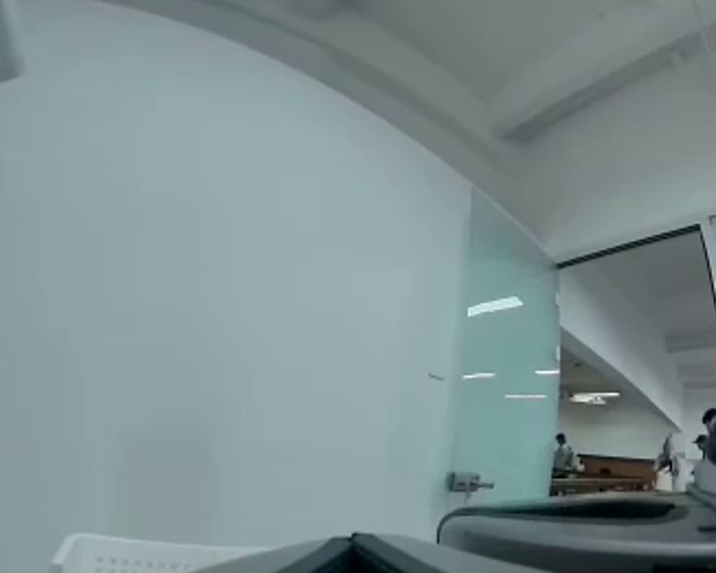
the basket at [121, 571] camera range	10.4 inches.
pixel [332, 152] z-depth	54.3 inches.
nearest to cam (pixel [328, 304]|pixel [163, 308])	Pixel [163, 308].
